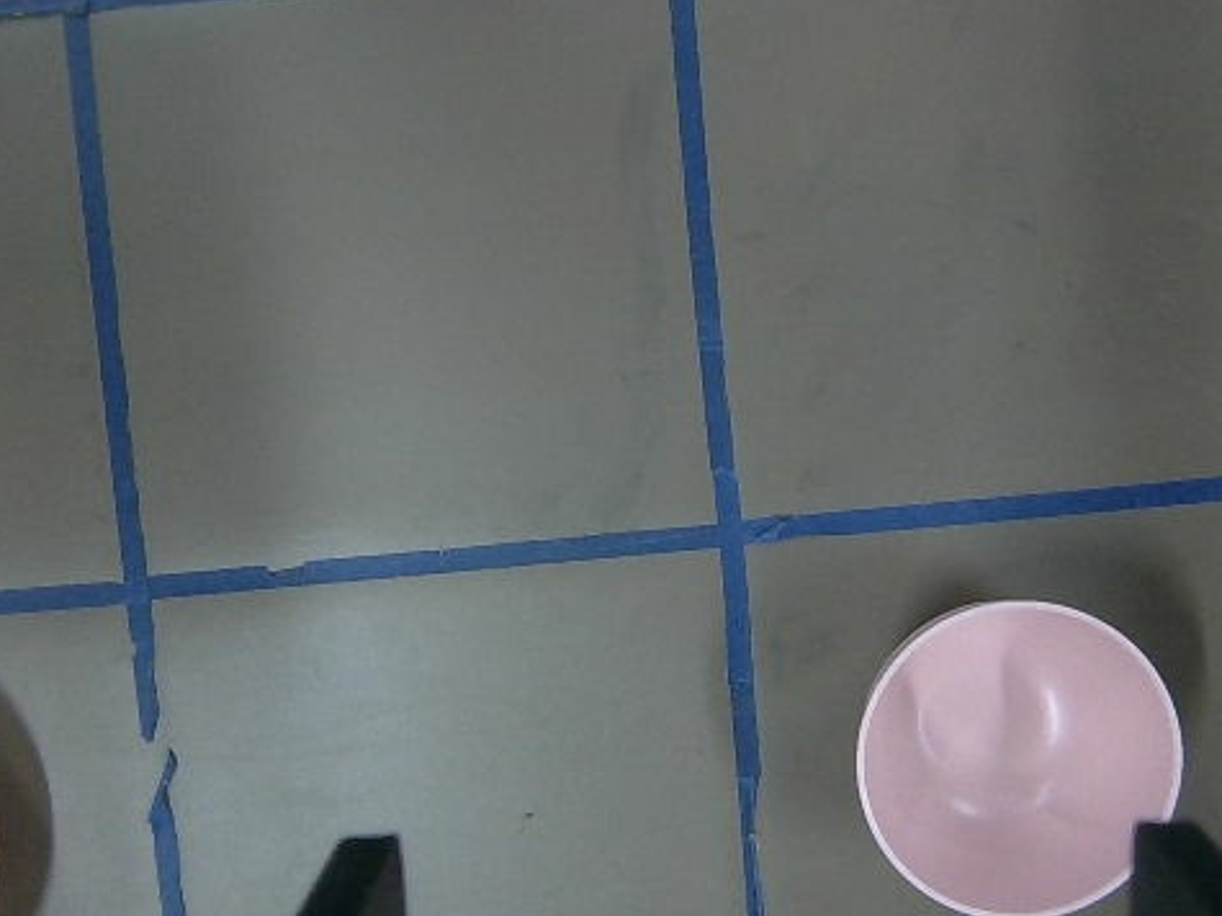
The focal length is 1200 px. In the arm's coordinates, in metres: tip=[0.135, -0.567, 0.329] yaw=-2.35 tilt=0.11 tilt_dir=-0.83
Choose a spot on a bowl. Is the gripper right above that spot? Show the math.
Bowl: at (1017, 744)
Going straight down, the gripper lands at: (705, 573)
Offset right in the image ≈ 0.125 m
Offset up in the image ≈ -0.071 m
Image right, in the arm's axes = (cos(yaw), sin(yaw)) = (cos(-2.35), sin(-2.35)) = (-0.703, -0.711)
Image up, in the arm's axes = (-sin(yaw), cos(yaw)) = (0.711, -0.703)
Move = offset right × image right + offset up × image up = 0.125 × (-0.703, -0.711) + (-0.071) × (0.711, -0.703) = (-0.138, -0.039) m
New position = tip + move = (0.135, -0.567) + (-0.138, -0.039) = (-0.003, -0.606) m
Length of the move = √((-0.138)² + (-0.039)²) = 0.143 m
Lined up (within 0.02 m)? 0.143 ≥ 0.02, so no
